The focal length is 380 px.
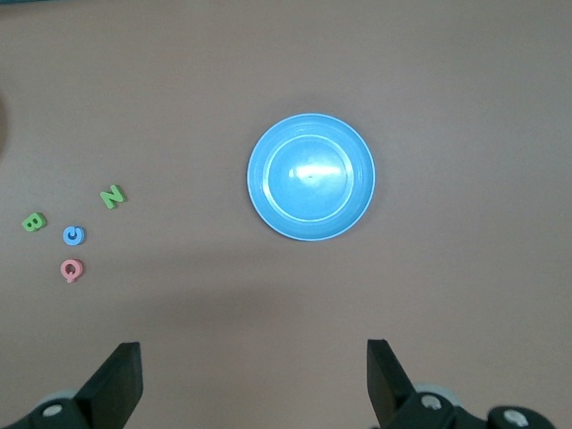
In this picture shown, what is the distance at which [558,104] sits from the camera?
0.605 metres

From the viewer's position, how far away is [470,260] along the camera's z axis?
0.618m

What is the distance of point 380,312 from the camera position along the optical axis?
62.4 cm

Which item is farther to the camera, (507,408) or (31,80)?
(31,80)

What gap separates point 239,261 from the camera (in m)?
0.625

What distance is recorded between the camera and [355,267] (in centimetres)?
62.2

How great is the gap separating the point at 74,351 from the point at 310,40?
0.647m

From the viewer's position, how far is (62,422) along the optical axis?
0.098m

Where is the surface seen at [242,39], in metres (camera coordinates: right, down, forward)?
(-0.070, -0.284, 0.610)

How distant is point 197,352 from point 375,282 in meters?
0.315

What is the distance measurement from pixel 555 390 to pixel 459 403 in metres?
0.154

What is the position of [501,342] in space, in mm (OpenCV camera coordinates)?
(347, 207, 623)

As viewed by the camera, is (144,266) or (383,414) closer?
(383,414)

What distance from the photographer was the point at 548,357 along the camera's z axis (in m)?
0.622

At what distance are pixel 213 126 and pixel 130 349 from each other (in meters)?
0.517

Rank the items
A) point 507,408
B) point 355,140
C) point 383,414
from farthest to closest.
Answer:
point 355,140 → point 383,414 → point 507,408

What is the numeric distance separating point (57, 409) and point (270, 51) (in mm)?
598

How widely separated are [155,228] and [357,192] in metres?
0.333

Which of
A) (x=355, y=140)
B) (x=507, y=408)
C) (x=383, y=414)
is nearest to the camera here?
(x=507, y=408)

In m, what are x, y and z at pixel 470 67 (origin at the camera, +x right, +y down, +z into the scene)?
(0.293, -0.234, 0.605)

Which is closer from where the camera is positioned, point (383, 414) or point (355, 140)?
point (383, 414)

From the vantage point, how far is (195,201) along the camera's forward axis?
62.2 centimetres

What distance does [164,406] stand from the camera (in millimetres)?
638
